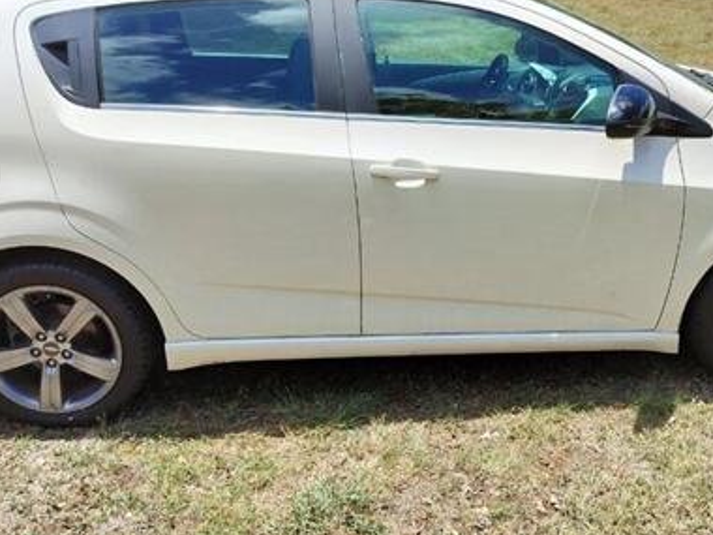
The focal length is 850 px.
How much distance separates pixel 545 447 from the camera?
3.10m

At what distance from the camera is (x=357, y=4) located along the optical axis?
10.0 ft

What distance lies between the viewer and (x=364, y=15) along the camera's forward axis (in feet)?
10.0

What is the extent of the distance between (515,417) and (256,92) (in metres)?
1.56

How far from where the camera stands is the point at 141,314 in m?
3.22

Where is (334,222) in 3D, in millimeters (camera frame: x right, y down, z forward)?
(-75, -161, 3029)

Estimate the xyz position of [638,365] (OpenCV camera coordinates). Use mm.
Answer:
(1215, 420, 3601)

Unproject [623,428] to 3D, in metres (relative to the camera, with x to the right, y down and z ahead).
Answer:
(1.01, 0.61, 3.17)

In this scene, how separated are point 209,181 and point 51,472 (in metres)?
1.18

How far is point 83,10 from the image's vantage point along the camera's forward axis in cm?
307

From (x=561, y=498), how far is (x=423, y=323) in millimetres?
806

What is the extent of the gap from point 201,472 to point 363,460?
572mm

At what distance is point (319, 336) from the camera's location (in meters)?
3.23

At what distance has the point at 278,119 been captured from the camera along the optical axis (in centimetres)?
301

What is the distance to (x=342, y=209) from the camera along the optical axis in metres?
3.01

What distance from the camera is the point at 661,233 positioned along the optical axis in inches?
121

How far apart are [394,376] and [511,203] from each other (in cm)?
100

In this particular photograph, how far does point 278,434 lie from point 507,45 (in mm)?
1701
